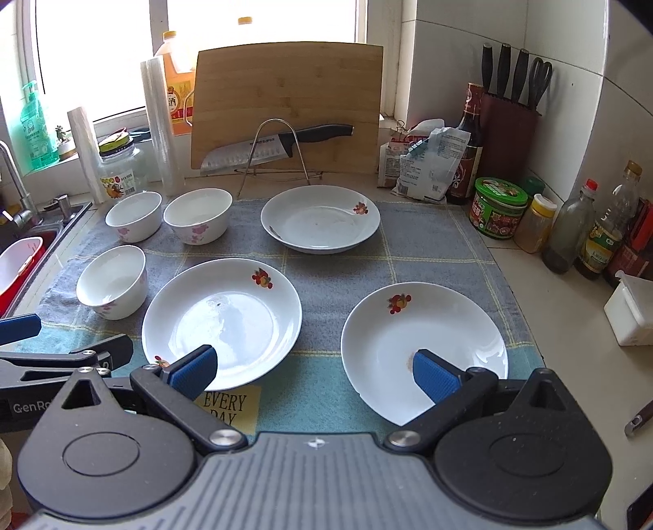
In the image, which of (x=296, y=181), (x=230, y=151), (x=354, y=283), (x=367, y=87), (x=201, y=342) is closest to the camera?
(x=201, y=342)

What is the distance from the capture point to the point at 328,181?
1.948 ft

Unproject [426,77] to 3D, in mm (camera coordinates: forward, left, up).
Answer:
(472, -215, 396)

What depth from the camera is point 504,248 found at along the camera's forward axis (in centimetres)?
44.9

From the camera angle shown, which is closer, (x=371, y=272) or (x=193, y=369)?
(x=193, y=369)

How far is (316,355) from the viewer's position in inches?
12.30

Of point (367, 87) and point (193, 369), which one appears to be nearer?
point (193, 369)

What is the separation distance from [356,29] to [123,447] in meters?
0.80

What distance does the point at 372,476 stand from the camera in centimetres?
4.5

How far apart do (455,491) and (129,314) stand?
15.33 inches

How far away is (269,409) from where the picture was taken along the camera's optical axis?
26.8 centimetres

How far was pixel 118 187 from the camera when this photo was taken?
512 mm

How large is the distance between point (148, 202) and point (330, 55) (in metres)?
0.42

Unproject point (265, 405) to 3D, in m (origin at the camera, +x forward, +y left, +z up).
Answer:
(0.270, 0.049, -0.121)

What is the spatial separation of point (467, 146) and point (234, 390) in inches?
20.54

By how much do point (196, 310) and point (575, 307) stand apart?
21.89 inches

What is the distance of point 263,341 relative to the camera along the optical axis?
1.041ft

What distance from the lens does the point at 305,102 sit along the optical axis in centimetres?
46.8

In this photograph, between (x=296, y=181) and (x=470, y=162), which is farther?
(x=296, y=181)

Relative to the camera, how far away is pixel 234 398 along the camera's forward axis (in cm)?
27.4

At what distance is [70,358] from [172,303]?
0.800ft

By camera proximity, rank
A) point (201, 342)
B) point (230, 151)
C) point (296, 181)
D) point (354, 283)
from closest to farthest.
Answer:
point (201, 342) < point (354, 283) < point (230, 151) < point (296, 181)

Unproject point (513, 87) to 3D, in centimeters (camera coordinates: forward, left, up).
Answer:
(41.7, -39.0, 38.1)
